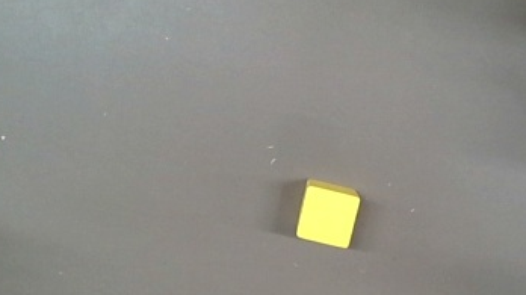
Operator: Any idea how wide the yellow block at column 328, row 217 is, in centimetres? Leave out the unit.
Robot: 5.1
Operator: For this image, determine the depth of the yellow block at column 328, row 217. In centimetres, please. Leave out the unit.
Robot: 53.9
